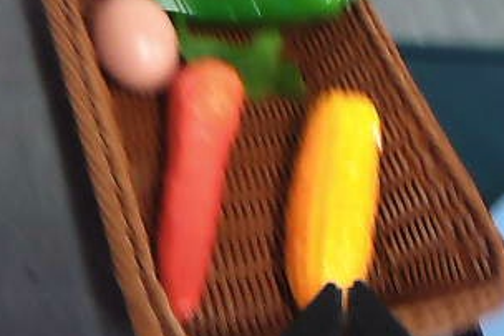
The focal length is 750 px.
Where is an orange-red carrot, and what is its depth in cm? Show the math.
Location: (196, 174)
Edge pixels: (163, 188), (224, 193)
Size in the image = sqrt((224 - 163)**2 + (193 - 188)**2) = 61 px
Actual size ~ 3.0 cm
Depth = focal length * actual size / size in the image = 750 * 3.0 / 61 = 36.9 cm
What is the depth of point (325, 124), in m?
0.406
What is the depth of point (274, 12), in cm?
45.9
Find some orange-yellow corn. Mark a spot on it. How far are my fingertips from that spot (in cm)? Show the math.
Where the fingertips would meet: at (351, 302), depth ~ 12.3 cm
Orange-yellow corn: at (334, 196), depth ~ 37.8 cm
Ahead = object depth - fingertip depth = 37.8 - 12.3 = 25.5 cm
Right of the fingertips ~ -0.7 cm
Down from the fingertips ~ 0.8 cm
Distance = sqrt(ahead**2 + right**2 + down**2) = sqrt(25.5**2 + (-0.7)**2 + 0.8**2) = 25.5 cm
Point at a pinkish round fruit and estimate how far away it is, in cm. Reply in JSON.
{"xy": [135, 38], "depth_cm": 39.3}
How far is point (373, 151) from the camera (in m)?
0.408
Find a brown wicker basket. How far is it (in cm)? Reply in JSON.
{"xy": [441, 219], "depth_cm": 41.0}
